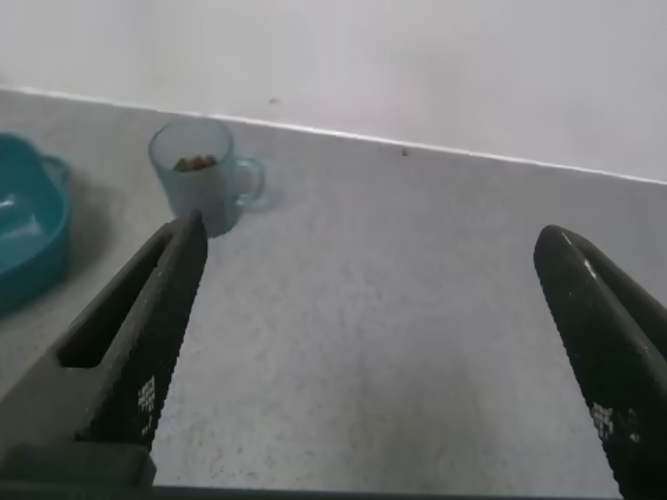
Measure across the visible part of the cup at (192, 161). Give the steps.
Actual size ~ 12.3 cm
Edges: (161, 128), (240, 212)
Size in the image = sqrt((240 - 161)**2 + (212 - 128)**2) = 115 px
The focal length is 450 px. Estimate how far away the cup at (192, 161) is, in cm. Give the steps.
Distance = focal length * actual size / size in the image = 450 * 12.3 / 115 = 48.1 cm
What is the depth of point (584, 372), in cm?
9.9
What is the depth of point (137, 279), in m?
0.096
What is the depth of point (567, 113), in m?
0.582
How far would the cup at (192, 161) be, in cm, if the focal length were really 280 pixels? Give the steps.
Distance = focal length * actual size / size in the image = 280 * 12.3 / 115 = 29.9 cm
